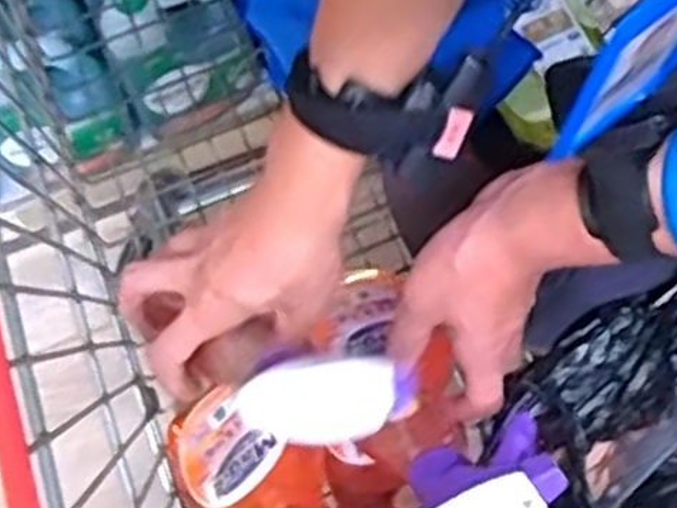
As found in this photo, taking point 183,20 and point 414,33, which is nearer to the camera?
point 414,33

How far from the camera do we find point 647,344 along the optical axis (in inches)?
28.56

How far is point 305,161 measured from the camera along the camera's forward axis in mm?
496

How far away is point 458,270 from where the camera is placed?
1.752ft

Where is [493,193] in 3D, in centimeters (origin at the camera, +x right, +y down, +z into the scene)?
(7.9, -3.1, 53.1)

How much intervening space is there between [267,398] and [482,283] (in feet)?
0.415

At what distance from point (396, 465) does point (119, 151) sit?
0.619 metres

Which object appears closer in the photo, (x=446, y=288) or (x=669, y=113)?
(x=669, y=113)

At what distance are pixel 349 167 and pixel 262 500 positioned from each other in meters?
0.228

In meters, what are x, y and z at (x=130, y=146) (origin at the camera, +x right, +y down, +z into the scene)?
(-0.225, -0.116, 1.124)

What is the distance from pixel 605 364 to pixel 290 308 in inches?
11.10

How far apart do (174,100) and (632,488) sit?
622 millimetres

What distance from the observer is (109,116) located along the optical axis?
1.046 m

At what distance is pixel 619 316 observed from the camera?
0.739m

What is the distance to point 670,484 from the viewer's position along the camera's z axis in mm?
709

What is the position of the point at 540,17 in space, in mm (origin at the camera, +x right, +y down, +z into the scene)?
(143, -167, 735)

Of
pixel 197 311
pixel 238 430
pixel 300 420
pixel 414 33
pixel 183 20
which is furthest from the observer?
pixel 183 20

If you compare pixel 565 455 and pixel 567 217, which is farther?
pixel 565 455

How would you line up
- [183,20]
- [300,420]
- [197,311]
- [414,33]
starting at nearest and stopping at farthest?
[414,33] < [300,420] < [197,311] < [183,20]

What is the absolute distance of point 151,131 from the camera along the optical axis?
3.628ft

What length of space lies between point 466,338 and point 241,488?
0.552 feet

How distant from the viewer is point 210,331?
566 mm

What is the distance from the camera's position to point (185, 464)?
67.1cm
